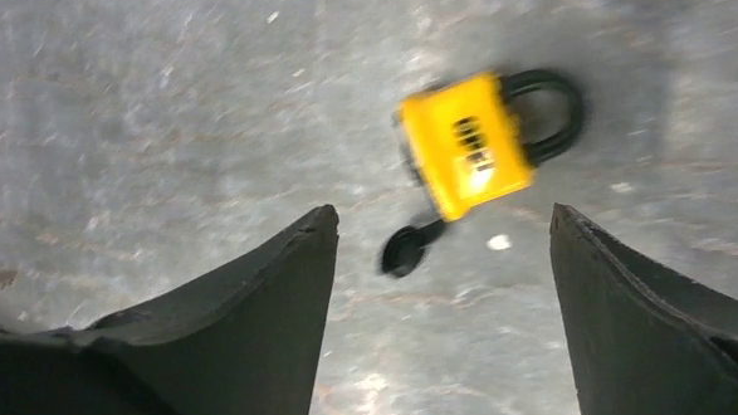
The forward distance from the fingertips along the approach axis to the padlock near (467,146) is 0.042 meters.
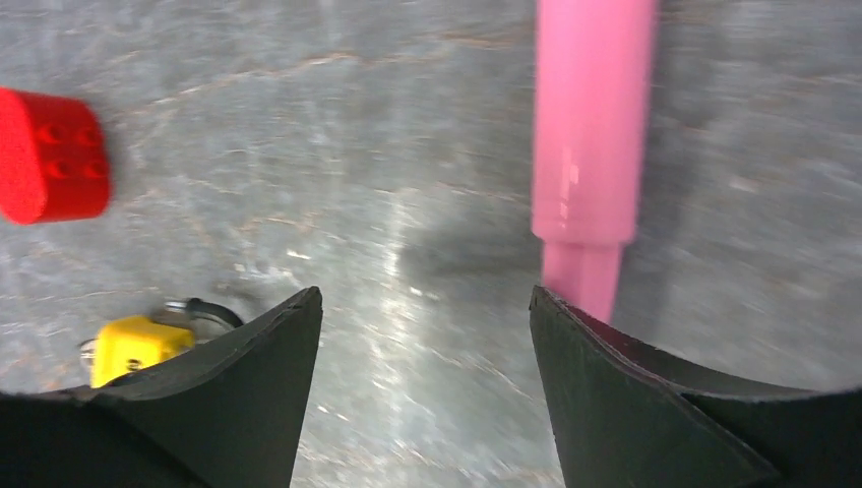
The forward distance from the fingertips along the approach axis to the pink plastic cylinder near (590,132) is 0.033 meters.
